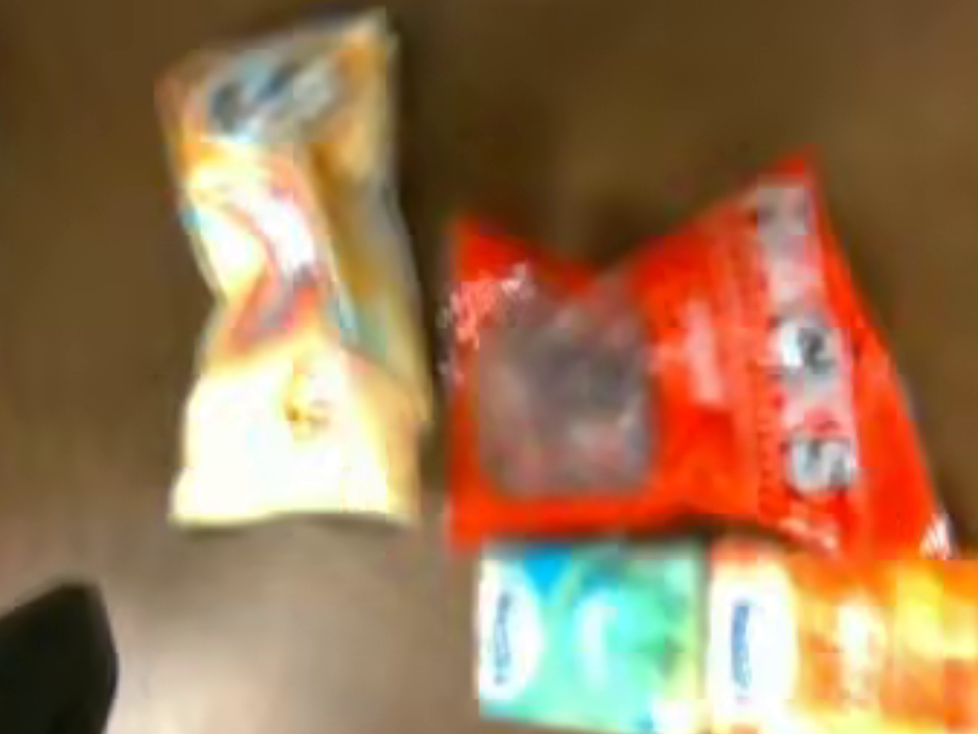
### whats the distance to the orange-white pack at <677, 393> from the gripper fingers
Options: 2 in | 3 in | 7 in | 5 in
7 in

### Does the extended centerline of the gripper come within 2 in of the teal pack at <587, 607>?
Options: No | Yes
No

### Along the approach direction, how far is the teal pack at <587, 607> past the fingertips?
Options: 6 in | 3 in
6 in

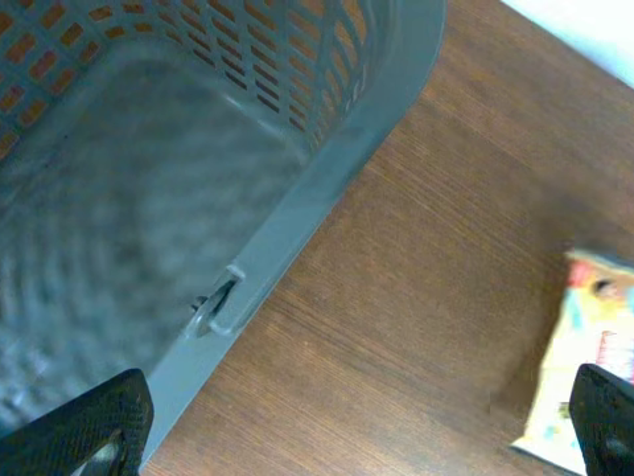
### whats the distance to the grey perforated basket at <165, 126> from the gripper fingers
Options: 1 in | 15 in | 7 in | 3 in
15 in

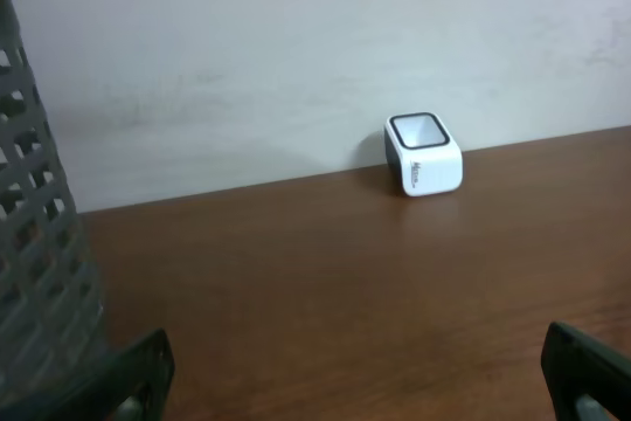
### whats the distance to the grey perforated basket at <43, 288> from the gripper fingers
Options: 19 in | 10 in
10 in

